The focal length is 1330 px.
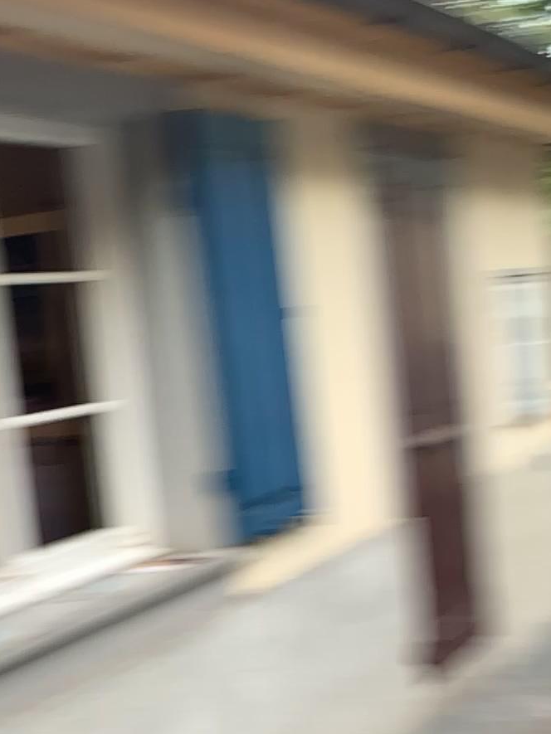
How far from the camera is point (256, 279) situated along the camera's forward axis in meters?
4.23

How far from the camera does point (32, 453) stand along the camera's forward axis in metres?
3.63

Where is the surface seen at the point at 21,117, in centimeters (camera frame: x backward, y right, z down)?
(-344, -65, -63)

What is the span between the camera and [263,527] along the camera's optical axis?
13.6ft

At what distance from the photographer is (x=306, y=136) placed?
15.8ft

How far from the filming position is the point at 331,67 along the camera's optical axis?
14.1ft

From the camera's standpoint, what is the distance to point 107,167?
12.6ft

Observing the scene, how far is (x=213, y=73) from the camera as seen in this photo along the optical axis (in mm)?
4007

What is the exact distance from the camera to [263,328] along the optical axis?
4.22m

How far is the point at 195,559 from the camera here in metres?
3.85

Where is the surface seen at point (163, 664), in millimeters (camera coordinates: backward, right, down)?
(-3581, -306, 814)
